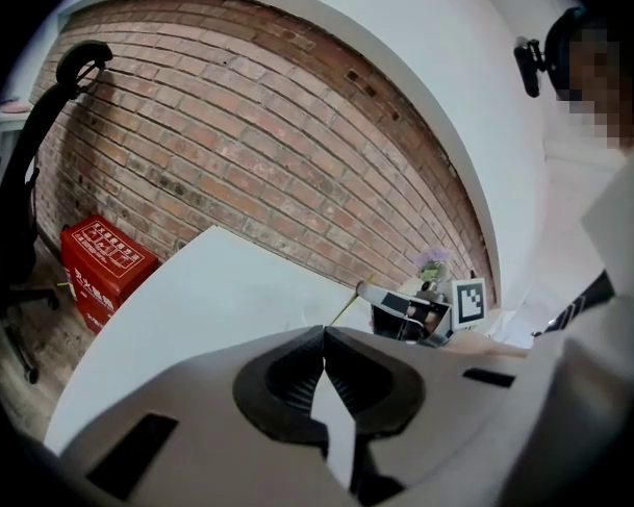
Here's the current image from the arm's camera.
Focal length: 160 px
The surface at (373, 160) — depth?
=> 0.456m.
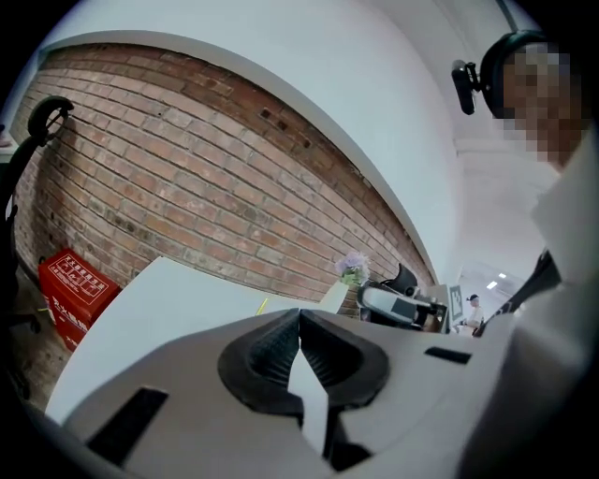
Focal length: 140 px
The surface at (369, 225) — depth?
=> 0.767m.
